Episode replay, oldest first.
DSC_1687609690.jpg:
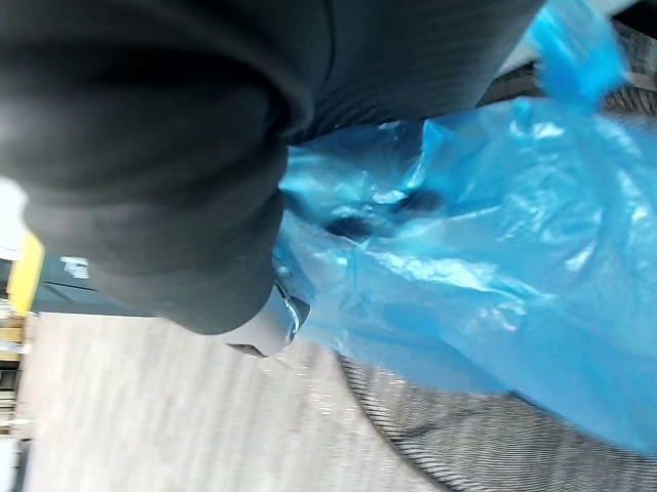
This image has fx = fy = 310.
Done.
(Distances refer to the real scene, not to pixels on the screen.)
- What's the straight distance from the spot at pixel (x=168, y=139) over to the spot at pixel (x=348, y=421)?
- approximately 22.9 in
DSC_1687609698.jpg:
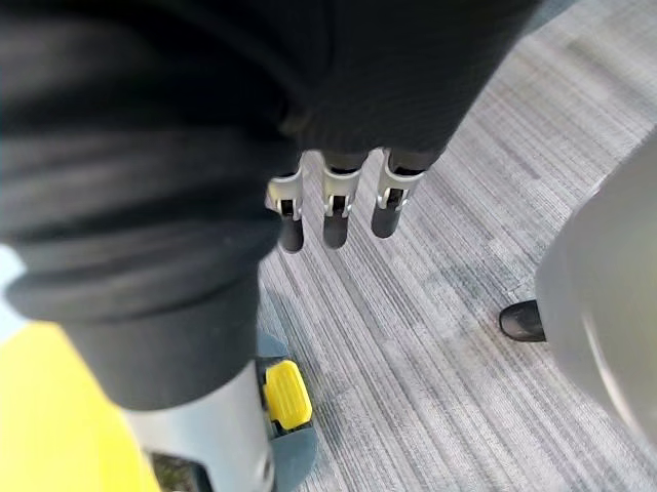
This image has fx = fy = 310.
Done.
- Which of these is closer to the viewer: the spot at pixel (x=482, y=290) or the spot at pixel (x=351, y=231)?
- the spot at pixel (x=482, y=290)
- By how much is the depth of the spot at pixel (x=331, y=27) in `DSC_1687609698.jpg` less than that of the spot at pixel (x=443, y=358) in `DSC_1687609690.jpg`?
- 4.2 in
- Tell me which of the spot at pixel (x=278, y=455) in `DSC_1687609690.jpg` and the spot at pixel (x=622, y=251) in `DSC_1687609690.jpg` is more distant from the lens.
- the spot at pixel (x=278, y=455) in `DSC_1687609690.jpg`
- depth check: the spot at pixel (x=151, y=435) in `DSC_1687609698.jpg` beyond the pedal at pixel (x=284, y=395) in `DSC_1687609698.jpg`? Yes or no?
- no
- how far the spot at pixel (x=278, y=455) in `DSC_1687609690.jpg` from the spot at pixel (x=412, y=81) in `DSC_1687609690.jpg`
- approximately 29.4 in
